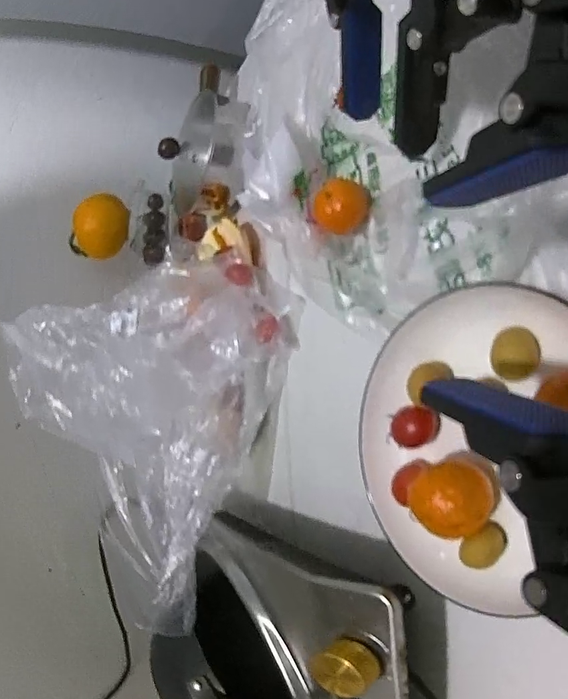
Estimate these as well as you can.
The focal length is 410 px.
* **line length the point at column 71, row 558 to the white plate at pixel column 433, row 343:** 60.3 centimeters
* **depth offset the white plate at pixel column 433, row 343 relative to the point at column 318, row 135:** -9.5 centimeters
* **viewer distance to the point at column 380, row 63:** 14.0 centimeters
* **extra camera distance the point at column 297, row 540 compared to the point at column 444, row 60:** 29.6 centimeters
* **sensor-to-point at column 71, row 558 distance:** 50.9 centimeters
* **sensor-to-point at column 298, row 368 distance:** 38.0 centimeters
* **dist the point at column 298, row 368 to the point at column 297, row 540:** 18.4 centimeters
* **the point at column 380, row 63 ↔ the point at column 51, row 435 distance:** 62.5 centimeters
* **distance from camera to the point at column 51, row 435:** 54.7 centimeters
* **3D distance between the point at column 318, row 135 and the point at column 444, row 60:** 23.1 centimeters
